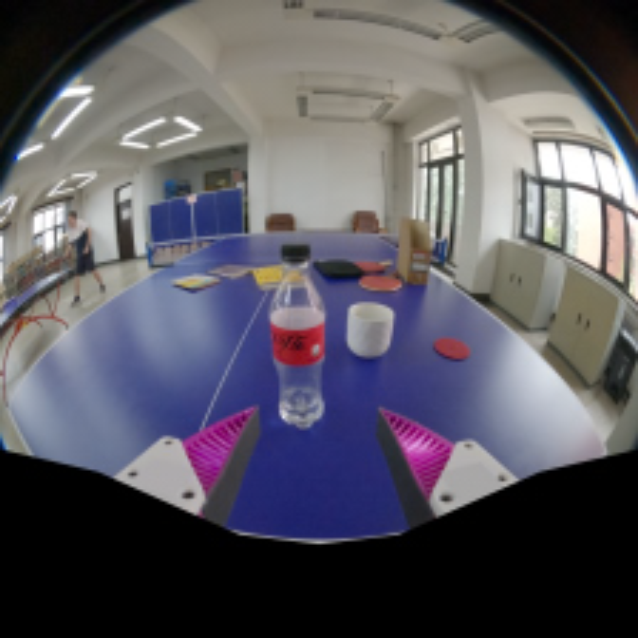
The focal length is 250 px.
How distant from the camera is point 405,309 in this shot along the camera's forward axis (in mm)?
720

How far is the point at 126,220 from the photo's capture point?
19.630 ft

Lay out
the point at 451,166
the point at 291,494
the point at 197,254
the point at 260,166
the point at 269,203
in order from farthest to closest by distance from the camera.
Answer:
the point at 269,203
the point at 260,166
the point at 451,166
the point at 197,254
the point at 291,494

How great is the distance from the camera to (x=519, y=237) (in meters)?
2.660

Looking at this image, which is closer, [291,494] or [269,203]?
[291,494]

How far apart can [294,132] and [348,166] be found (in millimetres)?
1723

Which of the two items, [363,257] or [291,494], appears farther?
[363,257]

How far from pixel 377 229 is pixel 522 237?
146.40 inches

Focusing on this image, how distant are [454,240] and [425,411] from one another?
475.9 cm

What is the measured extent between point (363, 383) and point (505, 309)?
3211 millimetres

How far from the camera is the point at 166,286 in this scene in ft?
3.156

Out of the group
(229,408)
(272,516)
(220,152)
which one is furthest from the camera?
(220,152)

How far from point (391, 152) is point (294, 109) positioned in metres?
2.833

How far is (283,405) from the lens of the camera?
327mm

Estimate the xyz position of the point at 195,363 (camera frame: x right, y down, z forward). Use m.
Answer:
(-0.254, 0.092, 0.459)

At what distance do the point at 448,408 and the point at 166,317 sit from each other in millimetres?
760

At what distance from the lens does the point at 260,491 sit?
230mm

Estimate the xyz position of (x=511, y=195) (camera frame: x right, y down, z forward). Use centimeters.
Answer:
(267.3, -171.4, 231.7)

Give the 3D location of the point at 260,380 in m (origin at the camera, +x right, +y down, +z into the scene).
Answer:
(-0.104, 0.110, 0.425)

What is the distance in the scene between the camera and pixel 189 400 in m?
0.362

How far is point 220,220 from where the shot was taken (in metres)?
5.888

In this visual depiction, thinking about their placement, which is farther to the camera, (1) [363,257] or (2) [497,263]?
(2) [497,263]

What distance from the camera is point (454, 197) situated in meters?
3.819
